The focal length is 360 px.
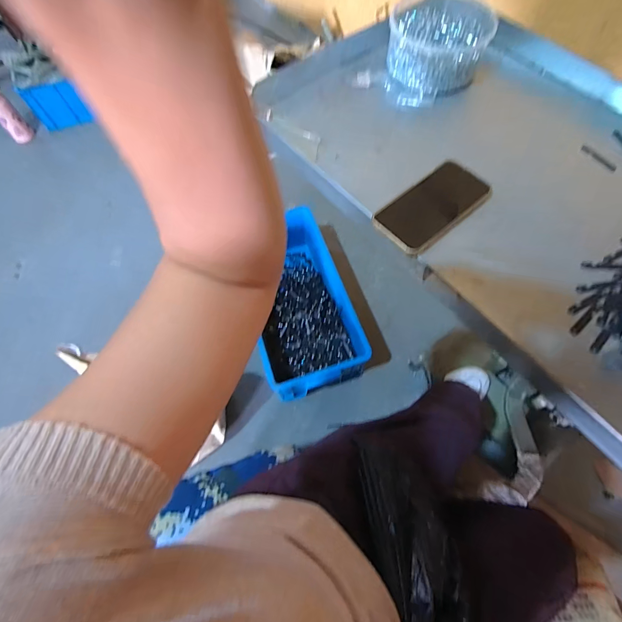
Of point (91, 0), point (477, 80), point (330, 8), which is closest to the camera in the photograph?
point (91, 0)

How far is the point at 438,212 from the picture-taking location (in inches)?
16.93

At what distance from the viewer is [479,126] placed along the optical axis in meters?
0.51

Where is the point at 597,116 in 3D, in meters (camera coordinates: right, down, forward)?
(0.400, -0.272, 0.501)

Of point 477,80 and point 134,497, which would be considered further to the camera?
point 477,80

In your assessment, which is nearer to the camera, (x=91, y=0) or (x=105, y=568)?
(x=91, y=0)

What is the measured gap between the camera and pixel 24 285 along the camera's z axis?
4.749ft

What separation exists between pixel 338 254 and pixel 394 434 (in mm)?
963

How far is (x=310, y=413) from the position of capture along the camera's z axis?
1.15 metres

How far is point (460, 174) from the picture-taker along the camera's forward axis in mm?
455

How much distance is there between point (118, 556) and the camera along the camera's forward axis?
142 millimetres

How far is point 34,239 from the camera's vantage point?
1.50 metres

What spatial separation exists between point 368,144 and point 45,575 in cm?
52.4

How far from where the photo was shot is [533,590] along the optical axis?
0.46 metres

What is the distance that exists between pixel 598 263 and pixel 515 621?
0.44 m

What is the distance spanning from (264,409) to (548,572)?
2.665 feet

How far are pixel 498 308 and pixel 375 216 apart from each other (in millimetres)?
172

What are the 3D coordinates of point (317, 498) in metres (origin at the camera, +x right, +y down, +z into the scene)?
(0.009, 0.252, 0.484)

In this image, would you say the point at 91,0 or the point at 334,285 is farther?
the point at 334,285

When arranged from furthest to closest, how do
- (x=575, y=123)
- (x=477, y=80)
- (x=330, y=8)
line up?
(x=330, y=8)
(x=477, y=80)
(x=575, y=123)

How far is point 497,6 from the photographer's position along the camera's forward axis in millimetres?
1159

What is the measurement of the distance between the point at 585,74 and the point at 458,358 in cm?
78.9

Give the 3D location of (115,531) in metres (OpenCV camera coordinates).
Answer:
(-0.078, 0.088, 0.144)
